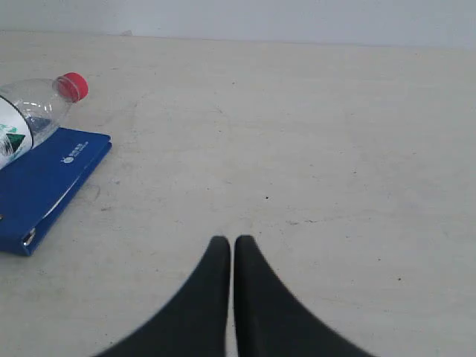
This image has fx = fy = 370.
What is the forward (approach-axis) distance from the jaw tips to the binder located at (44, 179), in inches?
Approximately 8.5 inches.

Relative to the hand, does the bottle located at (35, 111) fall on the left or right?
Left.

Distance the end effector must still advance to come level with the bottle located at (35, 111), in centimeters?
Approximately 25.4 centimeters.

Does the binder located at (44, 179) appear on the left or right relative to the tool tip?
Left.

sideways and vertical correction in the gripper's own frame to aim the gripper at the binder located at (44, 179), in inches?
Left: 6.9 inches, then down: 2.4 inches.

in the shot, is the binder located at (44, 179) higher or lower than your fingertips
Higher.

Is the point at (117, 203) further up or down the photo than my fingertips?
Up.

